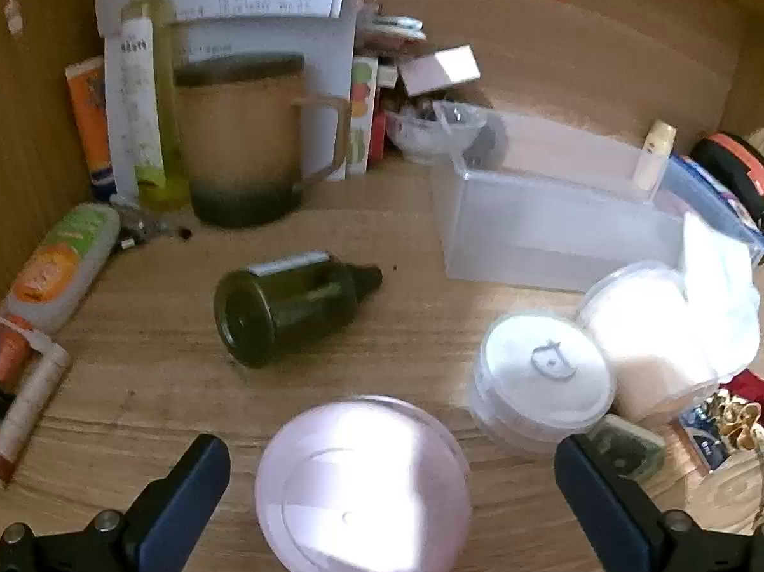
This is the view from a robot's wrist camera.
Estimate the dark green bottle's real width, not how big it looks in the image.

roughly 1.5 inches

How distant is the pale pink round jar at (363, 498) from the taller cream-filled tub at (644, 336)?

roughly 5.0 inches

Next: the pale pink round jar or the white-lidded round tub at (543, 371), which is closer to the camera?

the pale pink round jar

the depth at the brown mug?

roughly 8.8 inches

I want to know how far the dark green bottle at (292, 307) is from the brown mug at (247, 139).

roughly 5.7 inches

